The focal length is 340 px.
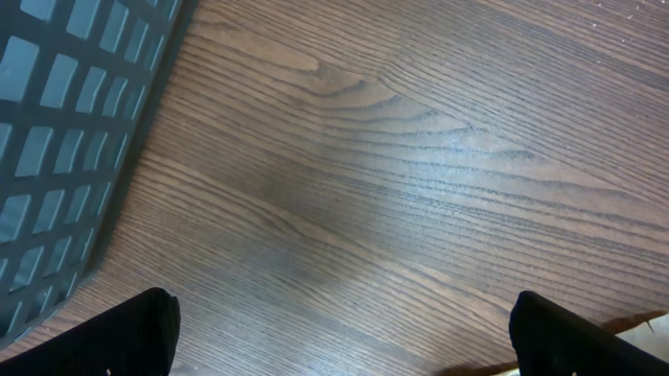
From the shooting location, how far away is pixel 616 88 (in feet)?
0.866

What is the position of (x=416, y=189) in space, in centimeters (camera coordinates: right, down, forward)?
(6.5, 0.0, 27.6)

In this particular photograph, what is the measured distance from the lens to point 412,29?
0.268 metres

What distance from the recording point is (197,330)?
0.294 m

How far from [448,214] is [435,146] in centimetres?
5.6

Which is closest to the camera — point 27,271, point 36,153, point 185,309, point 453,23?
point 36,153

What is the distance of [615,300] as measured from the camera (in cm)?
27.6

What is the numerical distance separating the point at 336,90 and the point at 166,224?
0.182 meters

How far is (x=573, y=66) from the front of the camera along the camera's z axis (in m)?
0.264

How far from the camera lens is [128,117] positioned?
0.230m

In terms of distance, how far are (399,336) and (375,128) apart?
0.175 meters

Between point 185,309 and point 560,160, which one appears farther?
point 185,309

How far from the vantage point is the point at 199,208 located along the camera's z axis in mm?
285

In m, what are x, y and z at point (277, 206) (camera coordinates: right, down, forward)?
(-0.049, 0.014, 0.282)

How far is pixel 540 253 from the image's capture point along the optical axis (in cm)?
27.6

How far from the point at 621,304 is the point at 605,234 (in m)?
0.060

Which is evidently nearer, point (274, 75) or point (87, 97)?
point (87, 97)

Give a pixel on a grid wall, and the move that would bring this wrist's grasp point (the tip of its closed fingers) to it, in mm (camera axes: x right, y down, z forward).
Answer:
(63, 136), offset (-143, -62, 81)
